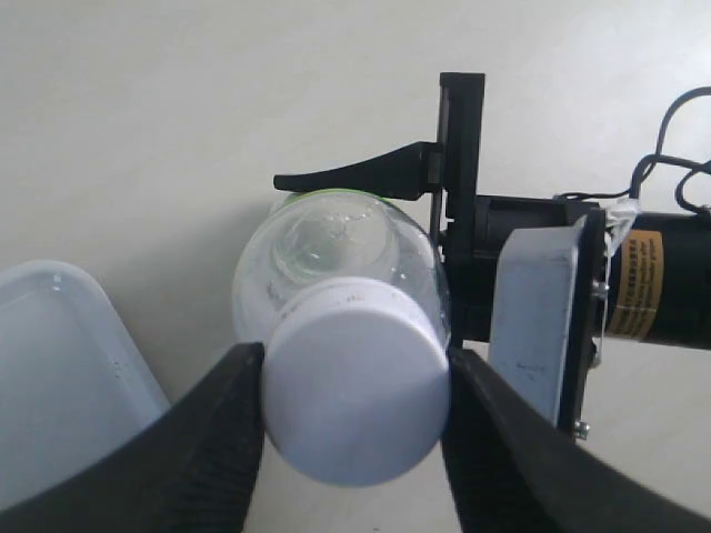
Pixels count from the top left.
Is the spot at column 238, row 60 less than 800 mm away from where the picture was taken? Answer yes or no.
Yes.
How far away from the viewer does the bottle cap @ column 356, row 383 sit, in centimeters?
10.1 cm.
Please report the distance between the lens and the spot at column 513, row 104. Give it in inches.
14.8 in.
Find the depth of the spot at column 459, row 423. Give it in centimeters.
10.6 cm.
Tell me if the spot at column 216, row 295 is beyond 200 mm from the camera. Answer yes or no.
Yes.
